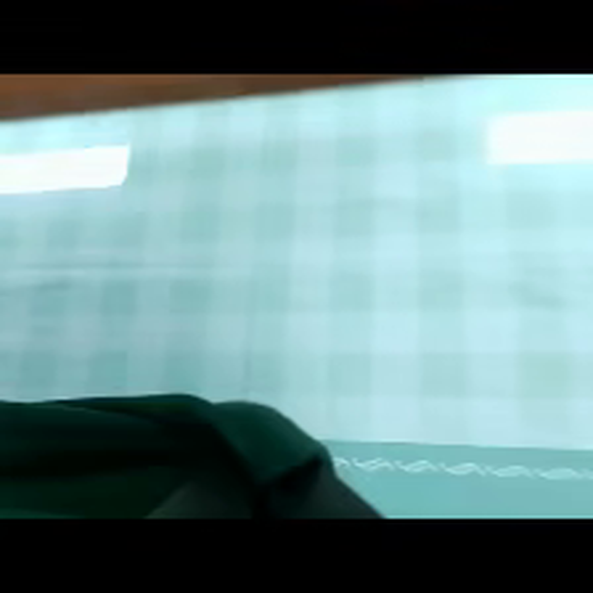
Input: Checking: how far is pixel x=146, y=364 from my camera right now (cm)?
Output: 60.0 centimeters
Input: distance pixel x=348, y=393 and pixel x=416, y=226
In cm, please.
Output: 17.7 centimeters
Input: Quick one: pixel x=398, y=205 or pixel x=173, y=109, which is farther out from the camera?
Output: Pixel x=173, y=109
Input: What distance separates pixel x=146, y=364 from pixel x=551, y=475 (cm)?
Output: 37.2 centimeters
